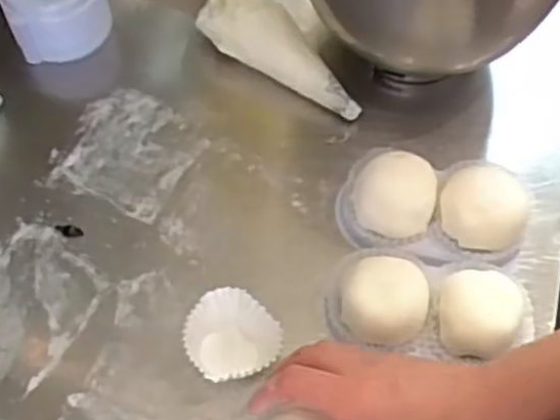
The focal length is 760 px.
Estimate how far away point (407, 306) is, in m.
0.513
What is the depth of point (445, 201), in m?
0.555
